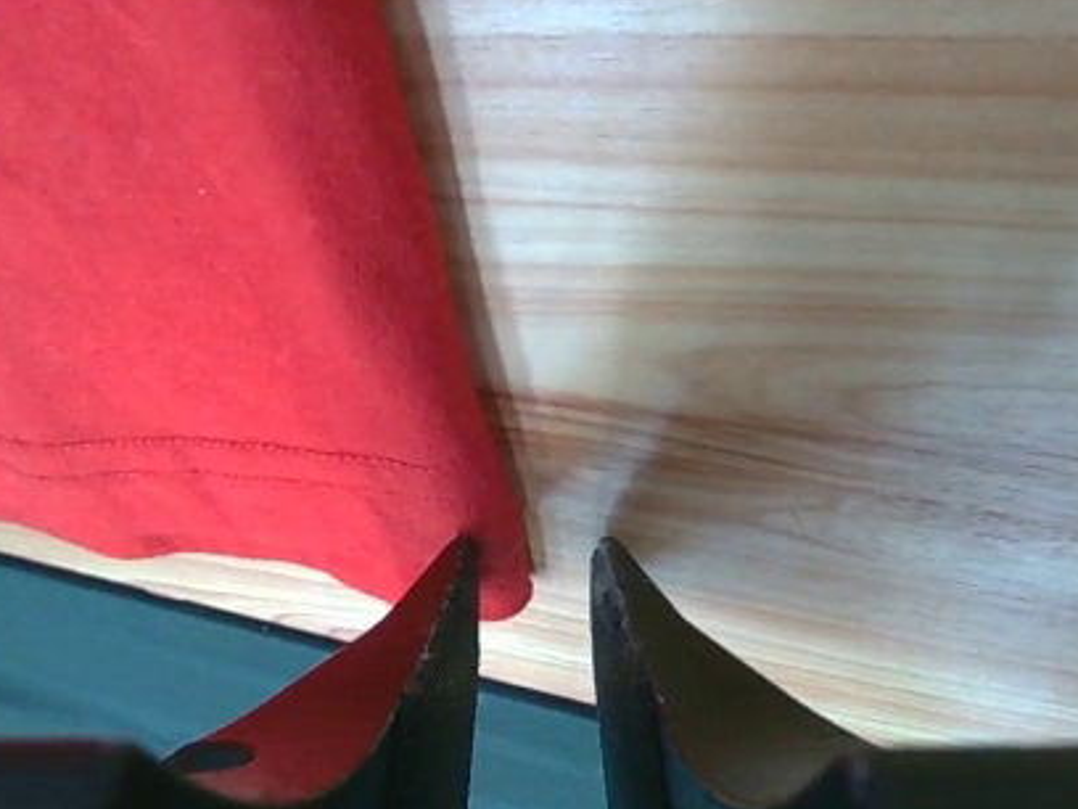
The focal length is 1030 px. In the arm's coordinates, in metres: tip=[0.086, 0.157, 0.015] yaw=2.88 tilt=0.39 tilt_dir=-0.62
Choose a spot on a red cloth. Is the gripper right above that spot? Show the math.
Red cloth: at (75, 244)
Where the gripper would land: (547, 544)
Error right in the picture ~ -0.067 m
Error up in the picture ~ 0.040 m
Picture right, in the arm's axes = (cos(yaw), sin(yaw)) = (cos(2.88), sin(2.88)) = (-0.966, 0.259)
Picture up, in the arm's axes = (-sin(yaw), cos(yaw)) = (-0.259, -0.966)
Move = error right * picture right + error up * picture up = -0.067 * (-0.966, 0.259) + 0.040 * (-0.259, -0.966) = (0.054, -0.056) m
Goal = tip + move = (0.086, 0.157) + (0.054, -0.056) = (0.140, 0.101) m
Distance to move = sqrt(0.054**2 + (-0.056)**2) = 0.078 m
Lined up (within 0.02 m)? 0.078 >= 0.02, so no
